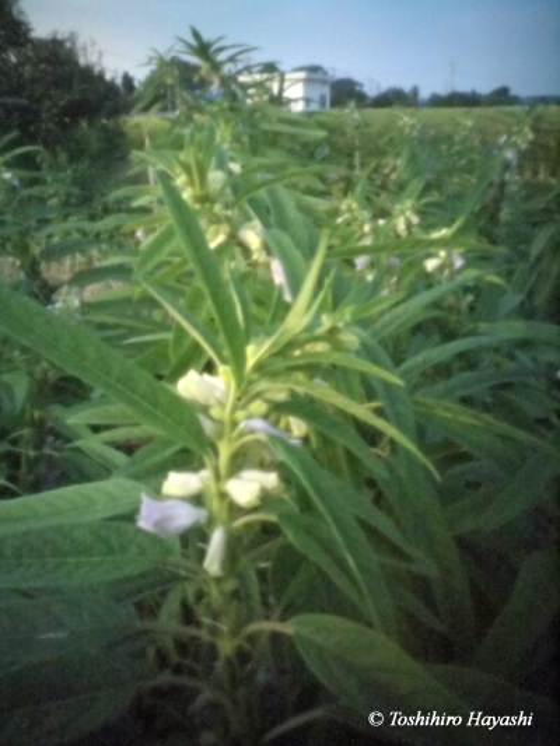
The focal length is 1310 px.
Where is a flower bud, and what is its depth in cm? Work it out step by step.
Location: (216, 553)
Opposite edges: (213, 577), (220, 526)
Span in the image = sqrt((220 - 213)^2 + (577 - 526)^2) = 51 px
True span: about 2.0 cm
Depth = focal length * true span / span in the image = 1310 * 2.0 / 51 = 51.4 cm
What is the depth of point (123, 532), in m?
0.542
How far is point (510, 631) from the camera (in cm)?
60.2
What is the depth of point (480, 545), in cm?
66.3
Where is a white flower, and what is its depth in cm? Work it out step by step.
Location: (168, 515)
Opposite edges: (137, 515), (206, 515)
Span in the image = 206 - 137 = 69 px
True span: about 2.7 cm
Depth = focal length * true span / span in the image = 1310 * 2.7 / 69 = 51.3 cm
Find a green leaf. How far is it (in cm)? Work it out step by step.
Location: (207, 273)
Opposite edges: (163, 172), (241, 379)
Span in the image = sqrt((241 - 163)^2 + (379 - 172)^2) = 221 px
True span: about 8.9 cm
Depth = focal length * true span / span in the image = 1310 * 8.9 / 221 = 52.8 cm
